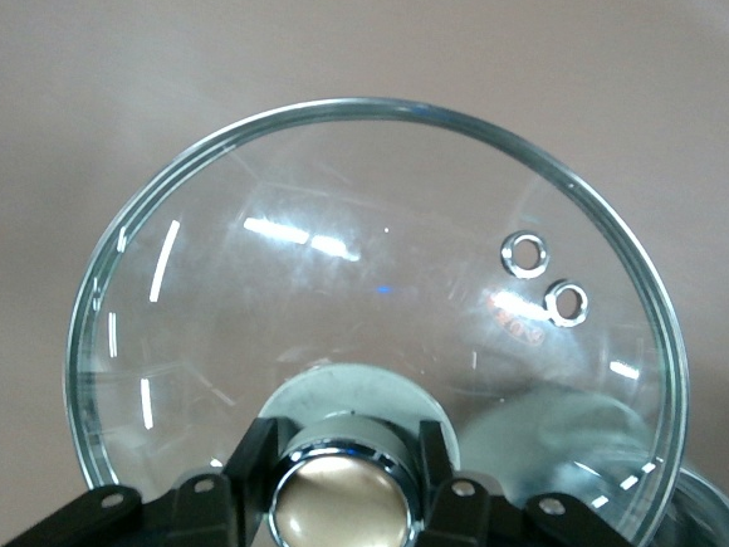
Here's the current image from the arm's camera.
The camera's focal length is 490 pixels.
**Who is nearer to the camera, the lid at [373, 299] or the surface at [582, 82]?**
the lid at [373, 299]

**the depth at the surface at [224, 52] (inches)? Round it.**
18 in

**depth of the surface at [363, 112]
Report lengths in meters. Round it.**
0.17 m

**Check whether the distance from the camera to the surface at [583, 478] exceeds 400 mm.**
no

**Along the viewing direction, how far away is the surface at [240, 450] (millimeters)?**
136 mm

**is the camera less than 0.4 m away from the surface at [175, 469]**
yes

